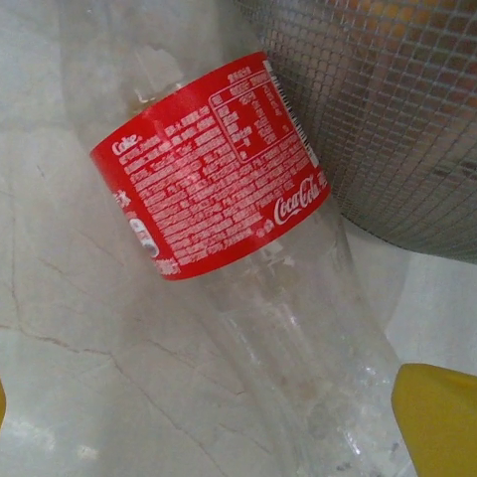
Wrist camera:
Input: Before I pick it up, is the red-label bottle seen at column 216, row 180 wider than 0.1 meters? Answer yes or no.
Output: No.
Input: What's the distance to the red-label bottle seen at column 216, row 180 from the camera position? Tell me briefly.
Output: The red-label bottle seen at column 216, row 180 sits about 0.10 meters away.
